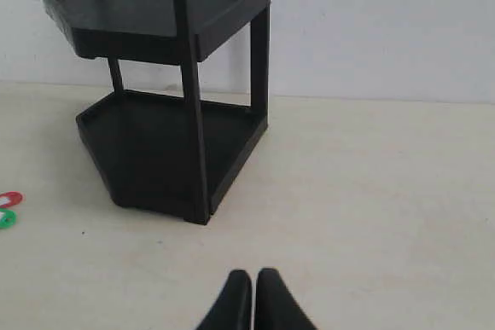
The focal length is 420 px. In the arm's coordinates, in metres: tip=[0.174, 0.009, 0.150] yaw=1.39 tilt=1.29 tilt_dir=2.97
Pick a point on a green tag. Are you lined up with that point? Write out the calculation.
Green tag: pixel (0, 213)
Spot straight below the gripper: below the picture
Gap right in the picture ≈ -0.253 m
Gap up in the picture ≈ 0.242 m
Picture right, in the arm's axes = (cos(yaw), sin(yaw)) = (cos(1.39), sin(1.39)) = (0.180, 0.984)
Picture up, in the arm's axes = (-sin(yaw), cos(yaw)) = (-0.984, 0.180)
Move = gap right · picture right + gap up · picture up = -0.253 · (0.180, 0.984) + 0.242 · (-0.984, 0.180) = (-0.284, -0.205) m
Target = tip + move = (0.174, 0.009) + (-0.284, -0.205) = (-0.110, -0.196) m
Distance to move = √((-0.284)² + (-0.205)²) = 0.350 m
Lined up (within 0.02 m)? 0.350 ≥ 0.02, so no
